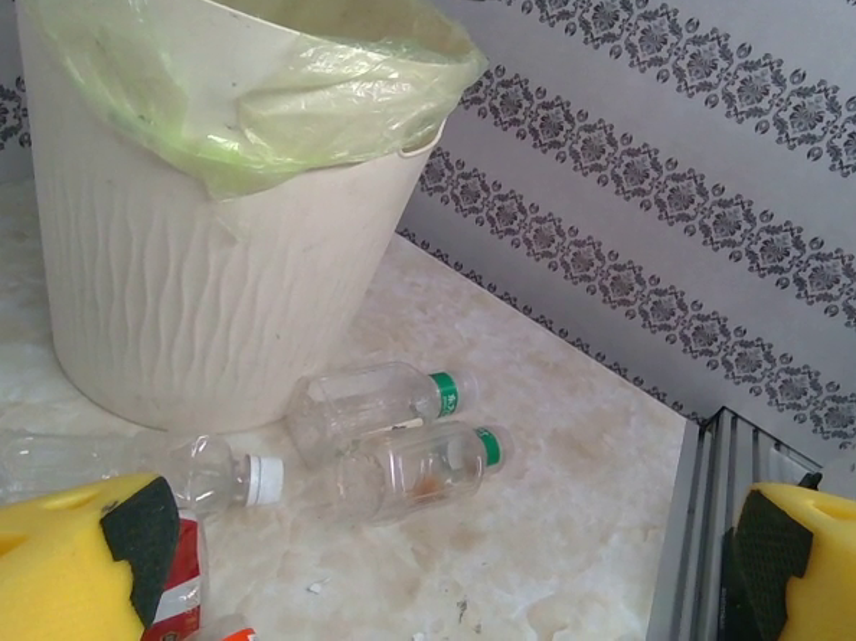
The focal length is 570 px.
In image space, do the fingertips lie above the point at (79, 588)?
yes

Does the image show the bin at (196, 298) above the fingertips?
yes

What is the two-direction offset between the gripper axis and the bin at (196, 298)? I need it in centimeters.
15.4cm to the left, 7.4cm down

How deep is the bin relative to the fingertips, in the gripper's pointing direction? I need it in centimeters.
approx. 23.1cm

